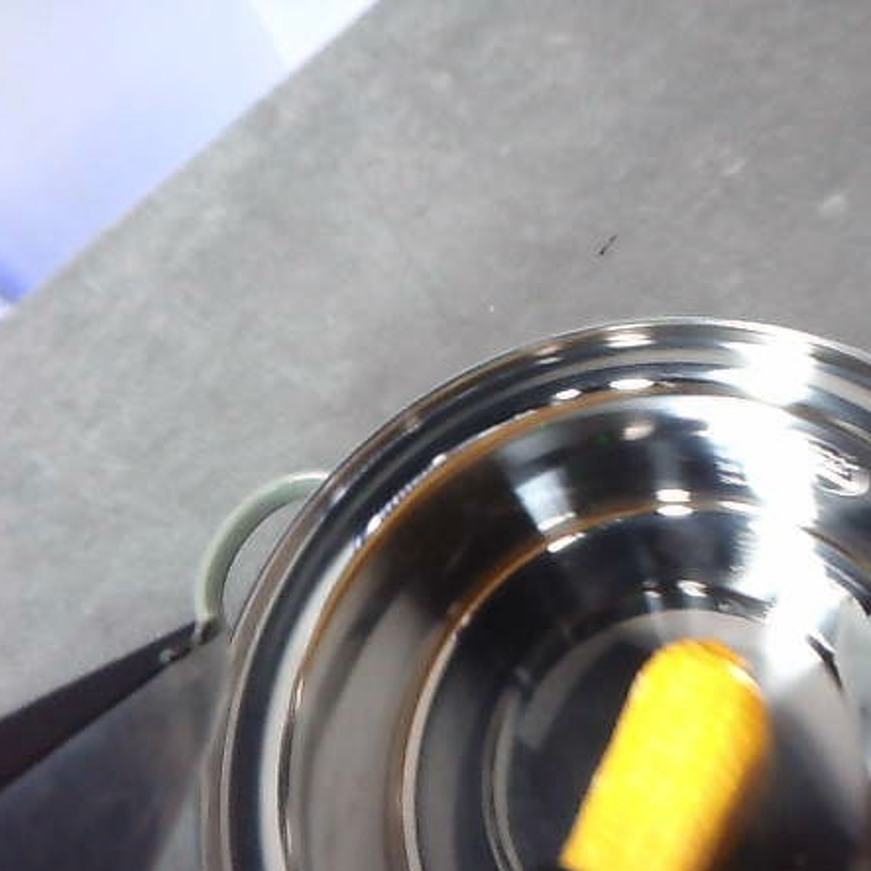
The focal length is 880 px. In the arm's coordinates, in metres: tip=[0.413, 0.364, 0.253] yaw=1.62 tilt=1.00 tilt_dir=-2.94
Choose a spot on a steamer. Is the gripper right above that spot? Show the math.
Steamer: at (407, 588)
Going straight down, the gripper lands at: (653, 846)
Gap right in the picture ≈ -0.076 m
Gap up in the picture ≈ 0.083 m
Picture right, in the arm's axes = (cos(yaw), sin(yaw)) = (cos(1.62), sin(1.62)) = (-0.049, 0.999)
Picture up, in the arm's axes = (-sin(yaw), cos(yaw)) = (-0.999, -0.049)
Move = gap right · picture right + gap up · picture up = -0.076 · (-0.049, 0.999) + 0.083 · (-0.999, -0.049) = (-0.079, -0.080) m
Goal = tip + move = (0.413, 0.364) + (-0.079, -0.080) = (0.334, 0.284) m
Length of the move = √((-0.079)² + (-0.080)²) = 0.112 m
Lined up (within 0.02 m)? 0.112 ≥ 0.02, so no
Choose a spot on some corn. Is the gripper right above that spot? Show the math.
Corn: at (673, 787)
Going straight down, the gripper lands at: (653, 846)
Gap right in the picture ≈ 0.007 m
Gap up in the picture ≈ 0.015 m
Picture right, in the arm's axes = (cos(yaw), sin(yaw)) = (cos(1.62), sin(1.62)) = (-0.049, 0.999)
Picture up, in the arm's axes = (-sin(yaw), cos(yaw)) = (-0.999, -0.049)
Move = gap right · picture right + gap up · picture up = 0.007 · (-0.049, 0.999) + 0.015 · (-0.999, -0.049) = (-0.015, 0.006) m
Goal = tip + move = (0.413, 0.364) + (-0.015, 0.006) = (0.398, 0.370) m
Length of the move = √((-0.015)² + 0.006²) = 0.016 m
Lined up (within 0.02 m)? 0.016 < 0.02, so yes
